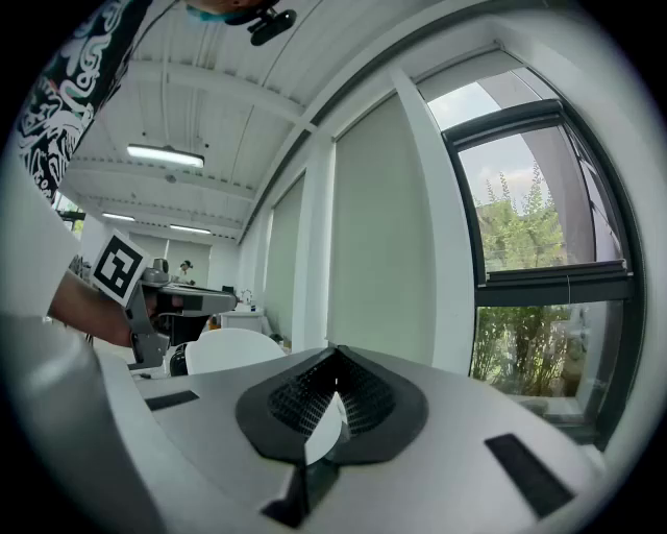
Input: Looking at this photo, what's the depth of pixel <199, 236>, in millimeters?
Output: 4029
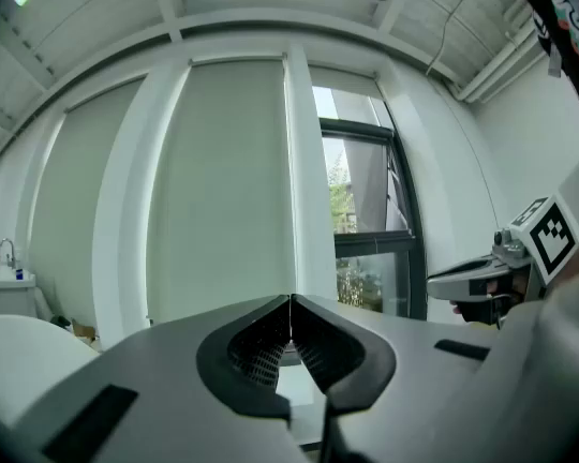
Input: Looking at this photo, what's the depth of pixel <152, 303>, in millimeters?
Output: 709
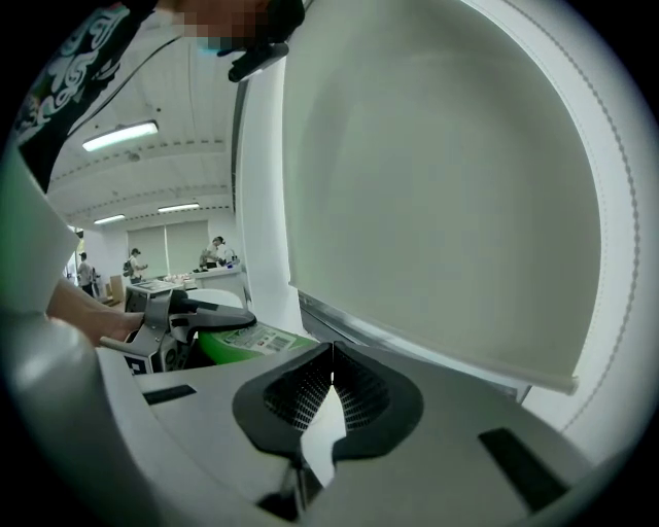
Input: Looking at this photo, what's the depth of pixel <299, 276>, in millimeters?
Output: 604
